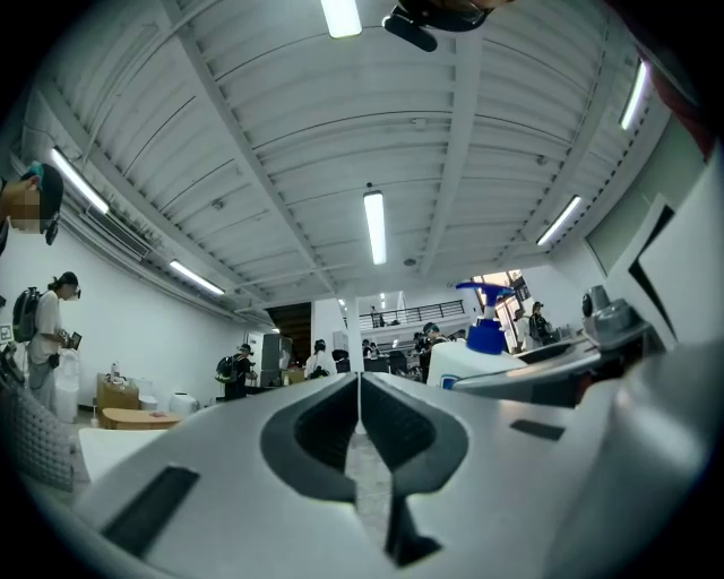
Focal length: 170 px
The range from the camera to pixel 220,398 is 311 cm.
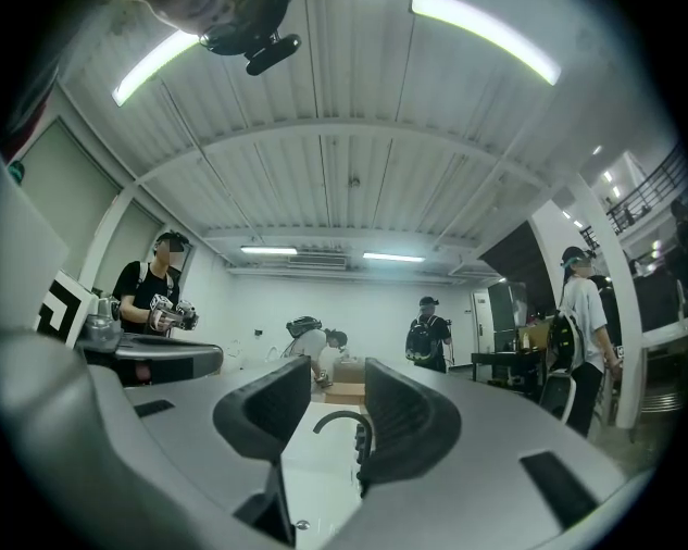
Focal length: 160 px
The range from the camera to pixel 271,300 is 381 cm.
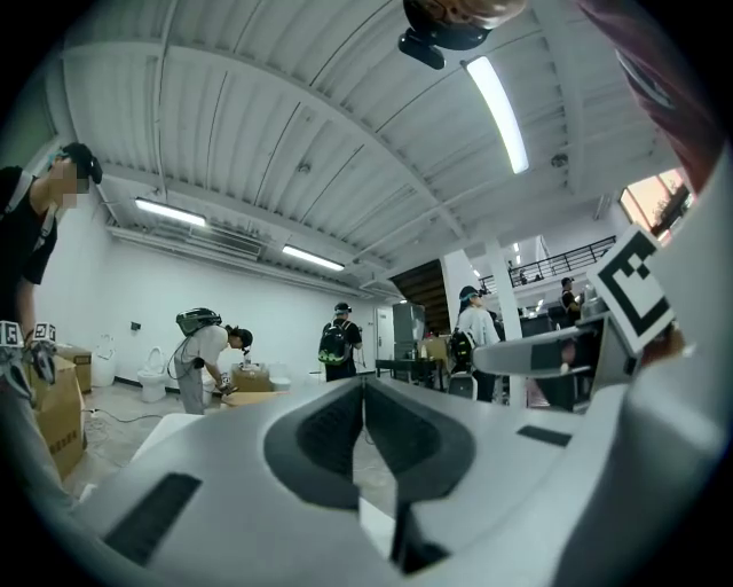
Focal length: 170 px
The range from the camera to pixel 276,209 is 216 cm.
